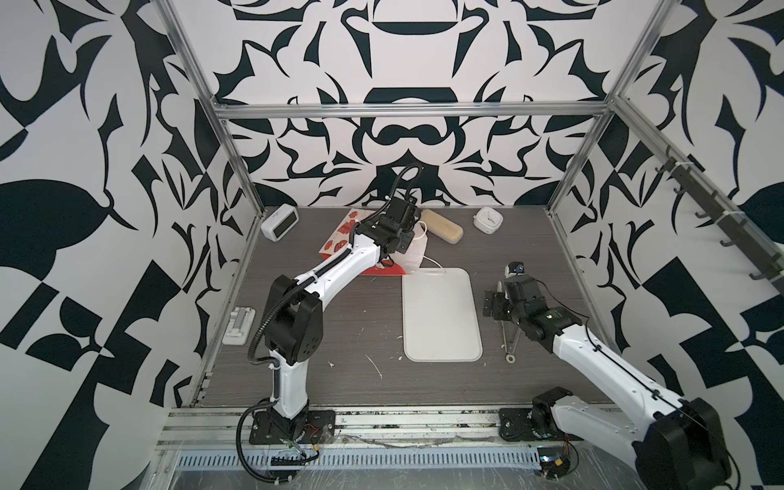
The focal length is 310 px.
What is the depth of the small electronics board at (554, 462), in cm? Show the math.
Actual size ≈ 7.1 cm
Endpoints: (539, 463), (570, 461)
Apparent size = √((570 − 539)² + (463 − 461)²) = 31 px
Depth = focal length × actual size ÷ apparent size = 310 × 7.1 ÷ 31 = 71.0 cm
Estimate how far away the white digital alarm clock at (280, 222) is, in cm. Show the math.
Actual size ≈ 14.9 cm
Endpoints: (265, 236), (296, 208)
Apparent size = √((296 − 265)² + (236 − 208)²) = 42 px
Depth = focal length × actual size ÷ apparent size = 310 × 14.9 ÷ 42 = 110.0 cm
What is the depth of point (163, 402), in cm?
75.5
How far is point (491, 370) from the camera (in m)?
0.843
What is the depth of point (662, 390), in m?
0.443
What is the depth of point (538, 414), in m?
0.665
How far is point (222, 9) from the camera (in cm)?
76.3
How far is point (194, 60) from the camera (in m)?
0.844
